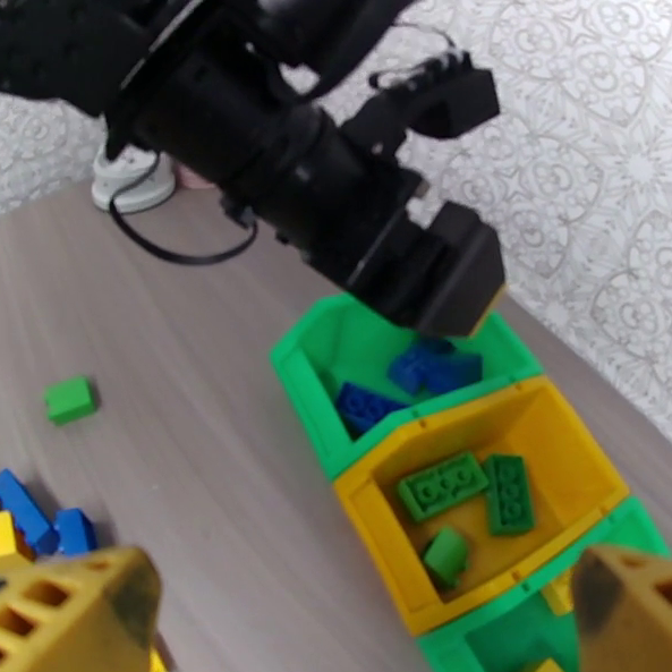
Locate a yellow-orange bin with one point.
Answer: (556, 437)
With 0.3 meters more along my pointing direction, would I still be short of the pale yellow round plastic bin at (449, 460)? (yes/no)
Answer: I can't spot any pale yellow round plastic bin.
